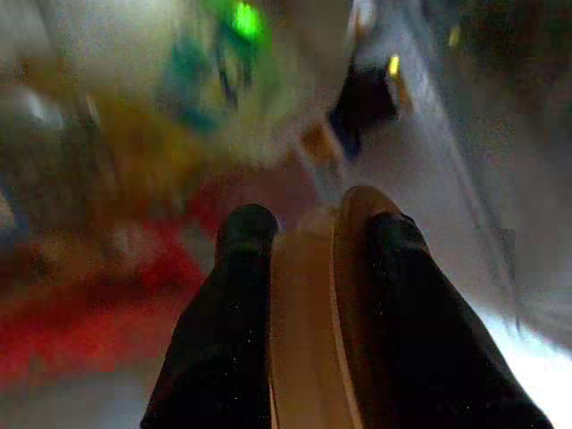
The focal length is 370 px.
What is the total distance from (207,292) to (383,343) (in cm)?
3.4

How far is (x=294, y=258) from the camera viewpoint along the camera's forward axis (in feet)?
0.271

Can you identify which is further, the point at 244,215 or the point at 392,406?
the point at 244,215

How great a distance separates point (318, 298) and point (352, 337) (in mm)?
11

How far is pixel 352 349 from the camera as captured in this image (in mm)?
65

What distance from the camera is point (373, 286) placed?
77 mm

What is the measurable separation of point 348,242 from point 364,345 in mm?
24

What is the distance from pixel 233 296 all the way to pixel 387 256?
0.109 ft

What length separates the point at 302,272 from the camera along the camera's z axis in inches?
3.13

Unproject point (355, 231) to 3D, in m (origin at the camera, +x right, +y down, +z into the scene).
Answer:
(0.016, 0.004, 0.088)

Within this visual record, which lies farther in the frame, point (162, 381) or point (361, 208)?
point (361, 208)

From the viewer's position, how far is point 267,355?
0.061 meters

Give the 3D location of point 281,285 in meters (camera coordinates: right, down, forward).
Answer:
(-0.002, 0.016, 0.080)

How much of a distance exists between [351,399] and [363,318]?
1.5cm

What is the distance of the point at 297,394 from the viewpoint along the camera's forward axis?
0.069 meters

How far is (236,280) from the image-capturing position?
2.73 inches

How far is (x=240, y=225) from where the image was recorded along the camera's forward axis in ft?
0.295

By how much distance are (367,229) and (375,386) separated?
3.8cm

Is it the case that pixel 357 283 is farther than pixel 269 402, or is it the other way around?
pixel 357 283

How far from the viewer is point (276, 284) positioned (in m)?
0.081

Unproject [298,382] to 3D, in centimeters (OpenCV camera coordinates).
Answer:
(0.2, 3.2, 6.9)
